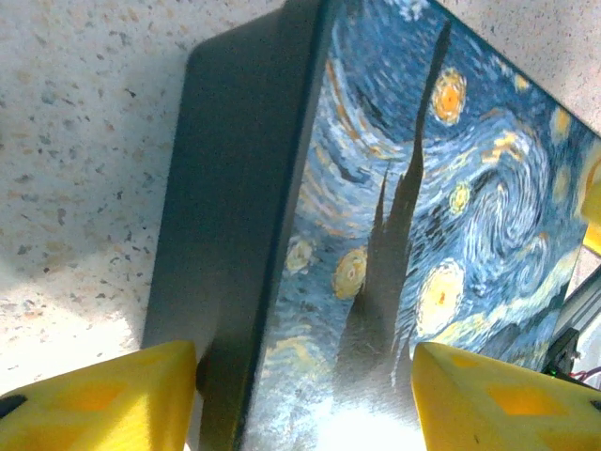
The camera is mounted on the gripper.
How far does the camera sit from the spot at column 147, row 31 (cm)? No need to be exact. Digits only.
11

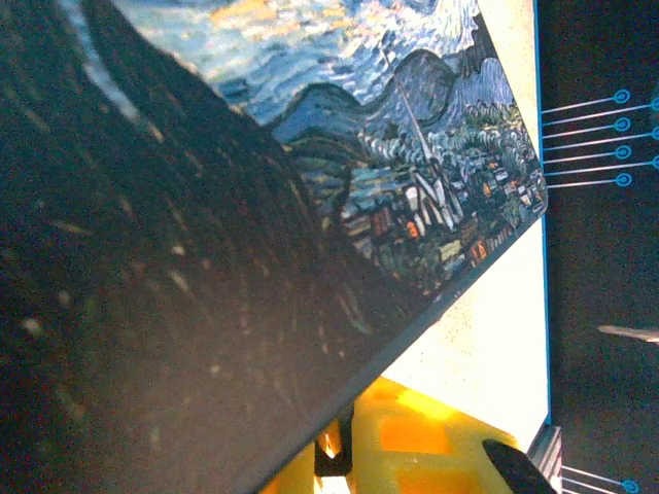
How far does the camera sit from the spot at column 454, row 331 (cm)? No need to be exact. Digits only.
32

